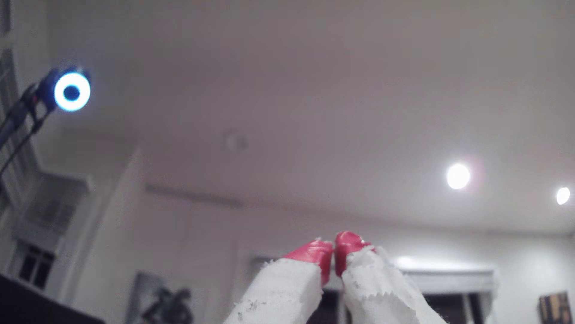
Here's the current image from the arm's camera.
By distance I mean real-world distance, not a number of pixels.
Question: How much distance lies between pixel (42, 98) and pixel (71, 49), point to point?
Answer: 1.30 meters

Question: How far back from the lens is pixel (91, 16)?
Answer: 1.15 meters

Question: Next, the distance between pixel (542, 264) and pixel (453, 284).
Answer: 0.76 meters

Question: Find the distance between pixel (538, 300) and the camera.
Answer: 1.66 meters

Question: What's the front-to-back distance from pixel (42, 98) to pixel (461, 299), relative to the camera?
Answer: 1.37 meters

Question: Estimate how far pixel (538, 300) lies from pixel (461, 299) in the physical scene.
Answer: 0.61 meters

Question: Of pixel (453, 284) and pixel (71, 49), is the latter farther from the camera?
Answer: no

Question: the depth at pixel (542, 264)?
Answer: 1.82 meters

